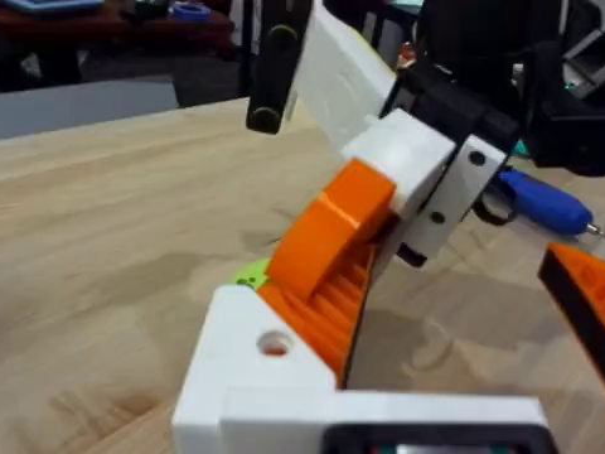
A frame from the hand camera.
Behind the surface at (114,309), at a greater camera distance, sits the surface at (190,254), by 2.4 inches.
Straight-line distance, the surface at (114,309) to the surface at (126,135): 11.7 inches.
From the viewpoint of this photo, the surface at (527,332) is 15.4 inches away.
